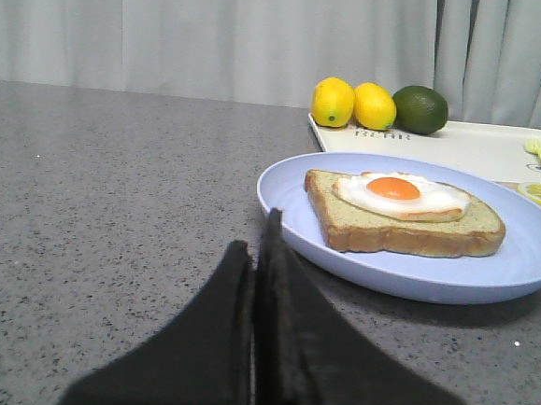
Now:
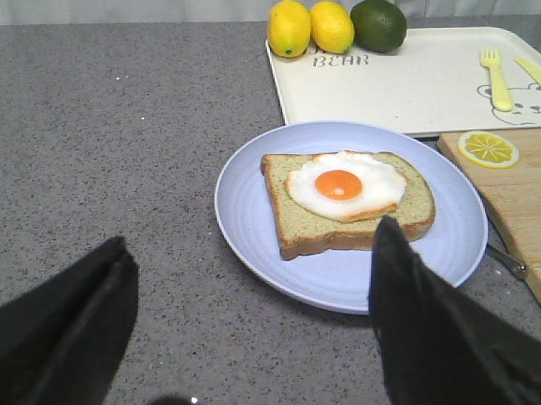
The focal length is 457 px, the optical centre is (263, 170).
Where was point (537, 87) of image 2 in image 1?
out of view
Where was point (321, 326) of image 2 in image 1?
[378, 316]
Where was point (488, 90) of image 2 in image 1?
[539, 167]
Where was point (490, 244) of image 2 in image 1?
out of view
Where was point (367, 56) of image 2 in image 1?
[408, 135]
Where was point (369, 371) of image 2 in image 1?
[444, 366]
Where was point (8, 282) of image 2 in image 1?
[16, 237]
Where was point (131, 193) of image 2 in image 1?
[164, 192]
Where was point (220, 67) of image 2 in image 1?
[263, 128]
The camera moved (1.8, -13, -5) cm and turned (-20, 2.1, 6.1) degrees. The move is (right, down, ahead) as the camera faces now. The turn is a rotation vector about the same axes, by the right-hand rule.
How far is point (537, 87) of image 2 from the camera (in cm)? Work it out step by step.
In image 1: out of view, so can't triangulate
Estimated depth ≈ 58.9 cm
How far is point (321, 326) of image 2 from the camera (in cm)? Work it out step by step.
In image 1: (378, 316)
Lens distortion: small
Corrected for the turn = (378, 316) rotated by (20, -2.1, -6.1) degrees = (362, 140)
Disparity in y = 140 - 326 = -186 px
Pixels from centre = 140 - 170 = -30 px
Depth = (focal length * move down - pixels from centre * move ahead) / disparity = (457 * (-13) - (-30) * (-5)) / (-186) = (-5941 - 150) / (-186) = -6091 / (-186) = 32.7 cm
